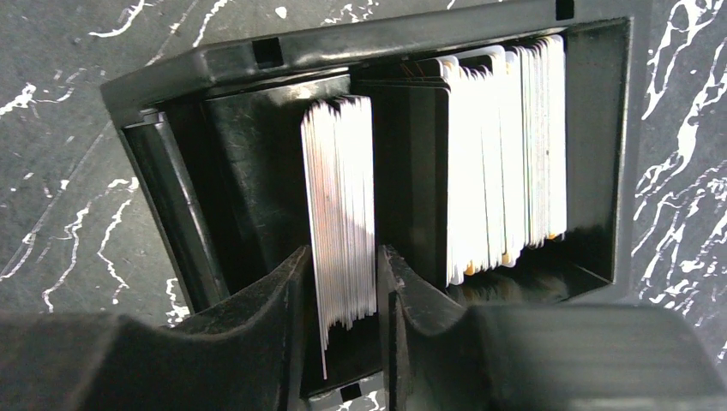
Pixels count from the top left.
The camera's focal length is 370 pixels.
Is the point at (385, 50) more than 30 centimeters from where the picture was taken? Format: JSON

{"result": false}

What distance is the point at (382, 282) from the camera at, in cm? Format: JSON

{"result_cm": 13.2}

what depth is the point at (38, 261) at
(Unit: cm) Format: JSON

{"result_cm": 16.3}

Kindly provide the distance between the point at (354, 180) and the point at (48, 241). (Unit: cm) Format: JSON

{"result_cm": 14.0}

Estimate the camera's range to the point at (135, 285). (Unit: cm) Format: JSON

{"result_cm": 17.7}

Depth of the point at (354, 180) from the viewer, in cm? Format: JSON

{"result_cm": 13.7}

Is the point at (673, 100) more than 11 centimeters from where the picture was taken? Format: JSON

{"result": true}

Can you tell how far the point at (48, 241) is from the camera, in cm? Format: JSON

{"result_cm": 16.2}

